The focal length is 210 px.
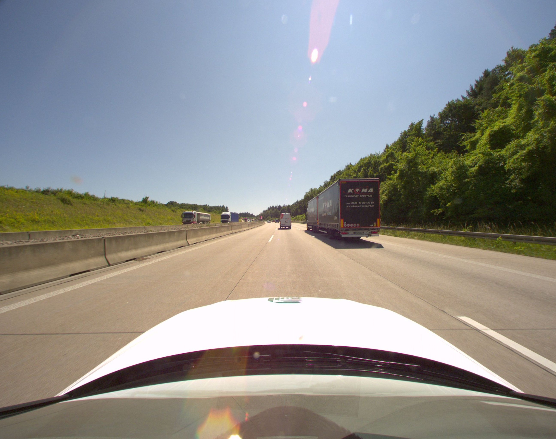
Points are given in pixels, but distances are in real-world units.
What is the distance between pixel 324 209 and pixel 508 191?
40.9 feet

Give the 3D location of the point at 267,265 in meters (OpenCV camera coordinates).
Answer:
(-0.51, 1.60, 7.09)

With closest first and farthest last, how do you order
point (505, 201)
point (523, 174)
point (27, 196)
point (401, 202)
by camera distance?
point (523, 174) < point (505, 201) < point (401, 202) < point (27, 196)

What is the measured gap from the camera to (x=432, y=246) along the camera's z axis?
454 inches

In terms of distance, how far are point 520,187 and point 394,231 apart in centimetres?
894

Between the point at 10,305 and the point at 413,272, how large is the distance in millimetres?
9112

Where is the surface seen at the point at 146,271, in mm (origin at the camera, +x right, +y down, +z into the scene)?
(-4145, 1617, 6359)

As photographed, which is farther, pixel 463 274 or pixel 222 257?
pixel 222 257

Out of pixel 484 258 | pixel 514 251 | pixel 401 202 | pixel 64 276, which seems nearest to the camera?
pixel 64 276

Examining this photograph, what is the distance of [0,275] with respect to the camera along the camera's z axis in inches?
179

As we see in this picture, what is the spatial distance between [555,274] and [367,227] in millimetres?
6987

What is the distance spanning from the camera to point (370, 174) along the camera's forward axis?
33.9 metres

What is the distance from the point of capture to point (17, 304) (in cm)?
395

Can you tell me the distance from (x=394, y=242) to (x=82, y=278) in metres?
15.1

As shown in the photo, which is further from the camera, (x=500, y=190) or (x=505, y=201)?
(x=505, y=201)

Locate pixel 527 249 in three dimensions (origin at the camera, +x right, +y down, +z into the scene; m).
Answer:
(9.94, 1.25, 8.42)

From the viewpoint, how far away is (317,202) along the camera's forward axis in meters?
20.7

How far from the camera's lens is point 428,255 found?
871 cm

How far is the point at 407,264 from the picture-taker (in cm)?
702

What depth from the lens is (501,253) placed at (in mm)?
9008

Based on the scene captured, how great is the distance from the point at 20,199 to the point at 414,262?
44.1 metres

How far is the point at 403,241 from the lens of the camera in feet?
45.6
